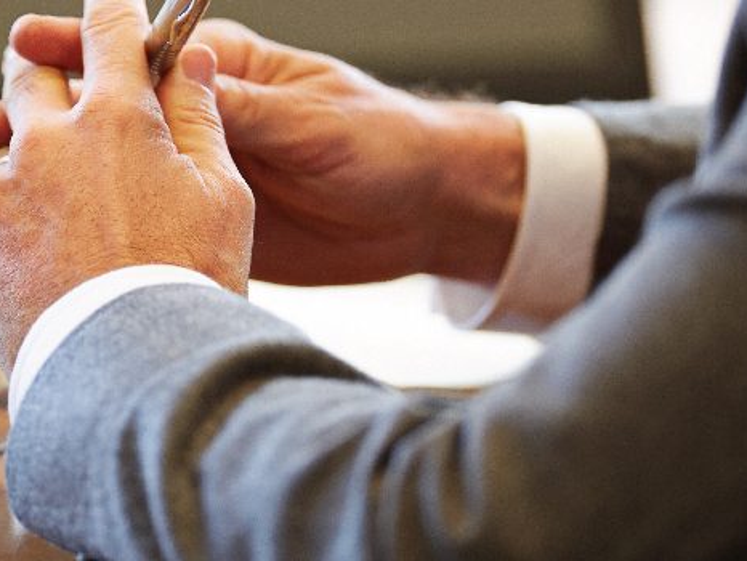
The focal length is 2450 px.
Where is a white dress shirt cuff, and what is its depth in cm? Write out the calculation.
Pixel: (544, 228)
Edges: (505, 329), (585, 113)
Size in pixels = √((585 − 505)² + (329 − 113)²) = 230 px
Physical size ≈ 8.5 cm
Depth = focal length × physical size / size in pixels = 2450 × 8.5 / 230 = 90.5 cm
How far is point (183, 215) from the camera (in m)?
0.669
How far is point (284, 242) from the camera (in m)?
0.880
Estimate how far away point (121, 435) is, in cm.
60.3
